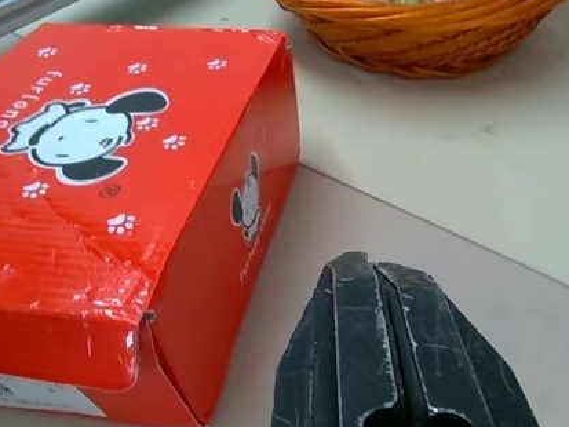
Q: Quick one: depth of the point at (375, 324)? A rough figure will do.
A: ~7 cm
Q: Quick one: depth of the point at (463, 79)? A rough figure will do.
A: ~40 cm
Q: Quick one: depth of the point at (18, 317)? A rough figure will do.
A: ~17 cm
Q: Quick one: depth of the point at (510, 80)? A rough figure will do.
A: ~39 cm
